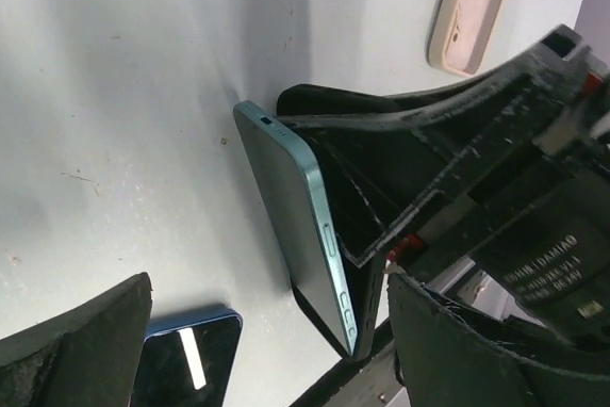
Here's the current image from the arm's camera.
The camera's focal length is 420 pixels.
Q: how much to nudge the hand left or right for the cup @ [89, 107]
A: Not found.
Q: Compute the lateral displacement of the case @ [460, 23] from the center of the fingertips.
A: 14.2 centimeters to the right.
Q: Is the gripper pointing at the teal phone @ [301, 232] tightly enough, meaning within 5 centimeters? Answer yes or no.
A: Yes.
